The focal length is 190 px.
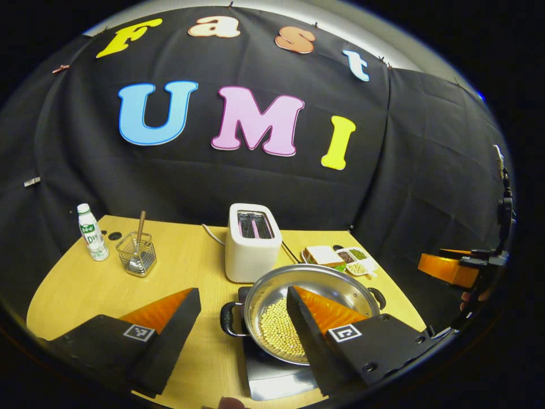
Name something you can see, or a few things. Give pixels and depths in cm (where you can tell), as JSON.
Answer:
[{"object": "wire cutlery holder", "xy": [136, 257]}, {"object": "small bottle", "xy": [92, 232], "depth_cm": 29.9}, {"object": "steel pot", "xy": [275, 321]}, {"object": "white toaster", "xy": [251, 241], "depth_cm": 38.0}, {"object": "wooden worktop", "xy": [108, 284], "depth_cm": 27.7}]

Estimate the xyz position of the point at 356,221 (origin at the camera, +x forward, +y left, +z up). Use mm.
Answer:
(1060, -538, -114)

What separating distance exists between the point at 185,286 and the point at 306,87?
0.946 meters

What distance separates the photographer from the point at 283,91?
62.9 cm

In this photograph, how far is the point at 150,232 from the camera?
0.548 m

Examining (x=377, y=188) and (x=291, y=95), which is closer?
(x=291, y=95)

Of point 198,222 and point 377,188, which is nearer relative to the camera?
point 198,222

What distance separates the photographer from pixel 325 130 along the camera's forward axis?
75.6cm

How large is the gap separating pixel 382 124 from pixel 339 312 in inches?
44.57

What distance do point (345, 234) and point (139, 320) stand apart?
0.858 meters

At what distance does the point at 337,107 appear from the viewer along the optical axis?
719 mm

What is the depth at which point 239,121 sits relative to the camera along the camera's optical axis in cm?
64.1

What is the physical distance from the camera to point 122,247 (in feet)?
1.086

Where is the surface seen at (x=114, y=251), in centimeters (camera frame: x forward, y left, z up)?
(39.4, 49.2, -17.3)

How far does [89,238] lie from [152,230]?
0.271 meters

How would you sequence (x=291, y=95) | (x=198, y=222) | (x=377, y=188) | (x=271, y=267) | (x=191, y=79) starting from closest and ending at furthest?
(x=271, y=267) → (x=191, y=79) → (x=291, y=95) → (x=198, y=222) → (x=377, y=188)

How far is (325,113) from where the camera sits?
718mm

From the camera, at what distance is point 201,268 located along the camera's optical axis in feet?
1.494
